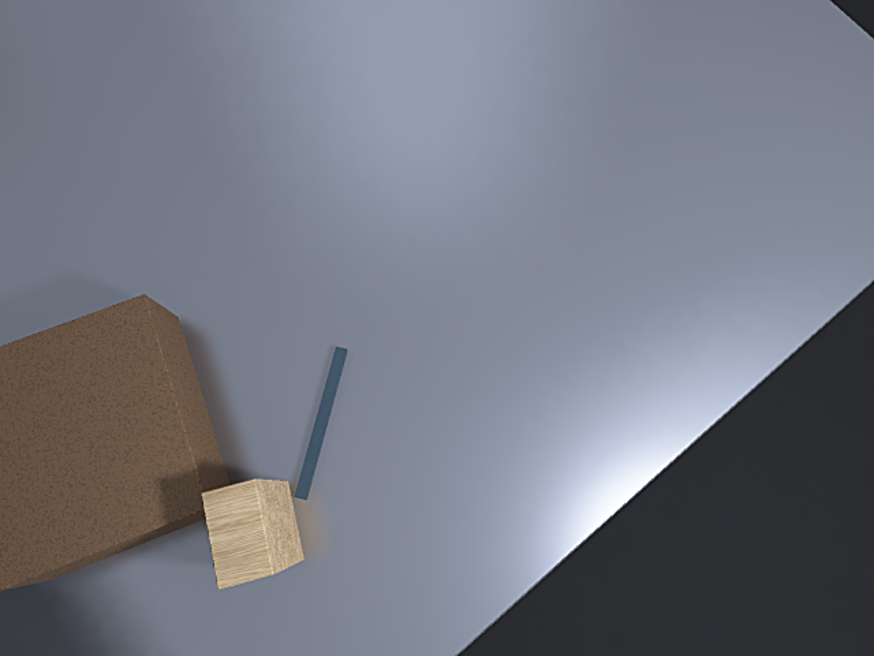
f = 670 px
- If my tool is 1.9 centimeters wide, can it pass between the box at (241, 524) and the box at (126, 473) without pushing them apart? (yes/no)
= No.
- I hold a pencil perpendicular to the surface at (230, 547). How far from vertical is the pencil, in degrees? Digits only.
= 0
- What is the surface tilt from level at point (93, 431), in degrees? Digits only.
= 0
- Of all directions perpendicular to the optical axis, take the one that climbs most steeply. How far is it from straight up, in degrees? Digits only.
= 76
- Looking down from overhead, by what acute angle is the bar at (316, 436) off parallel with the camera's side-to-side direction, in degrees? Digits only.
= 77
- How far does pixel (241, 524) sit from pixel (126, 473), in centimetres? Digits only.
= 14.1
